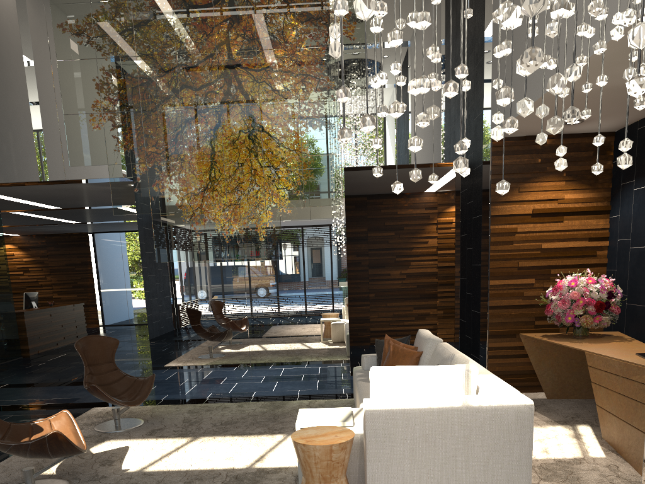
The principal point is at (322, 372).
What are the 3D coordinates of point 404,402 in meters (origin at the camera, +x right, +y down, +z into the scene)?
(0.51, 0.19, 3.38)

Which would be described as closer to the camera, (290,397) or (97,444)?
(97,444)

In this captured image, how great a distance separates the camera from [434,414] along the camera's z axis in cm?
331

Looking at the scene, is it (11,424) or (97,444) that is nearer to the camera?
(11,424)

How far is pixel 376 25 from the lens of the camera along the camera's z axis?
1393 millimetres

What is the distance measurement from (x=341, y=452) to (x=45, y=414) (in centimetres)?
444

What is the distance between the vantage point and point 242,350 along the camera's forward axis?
7.64 metres

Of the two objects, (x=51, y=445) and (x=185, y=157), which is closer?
(x=51, y=445)

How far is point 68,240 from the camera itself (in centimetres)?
1602

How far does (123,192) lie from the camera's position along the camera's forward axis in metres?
6.37

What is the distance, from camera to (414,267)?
33.6 feet

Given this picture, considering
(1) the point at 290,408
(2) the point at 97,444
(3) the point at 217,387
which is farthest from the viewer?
(3) the point at 217,387

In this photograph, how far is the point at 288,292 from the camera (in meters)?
7.47

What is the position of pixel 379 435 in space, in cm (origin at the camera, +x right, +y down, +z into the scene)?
(35, 39, 334)

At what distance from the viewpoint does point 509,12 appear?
1167mm

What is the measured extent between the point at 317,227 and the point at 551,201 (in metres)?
2.91

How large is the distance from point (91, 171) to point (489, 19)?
16.9 ft

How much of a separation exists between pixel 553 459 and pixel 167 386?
16.9 ft

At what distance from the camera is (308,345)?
25.0ft

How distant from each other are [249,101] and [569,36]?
11.6 ft

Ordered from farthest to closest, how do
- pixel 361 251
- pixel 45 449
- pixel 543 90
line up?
pixel 361 251 → pixel 45 449 → pixel 543 90

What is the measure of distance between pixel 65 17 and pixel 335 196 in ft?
11.6

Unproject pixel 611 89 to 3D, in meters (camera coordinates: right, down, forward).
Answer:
(2.26, -2.21, 4.24)
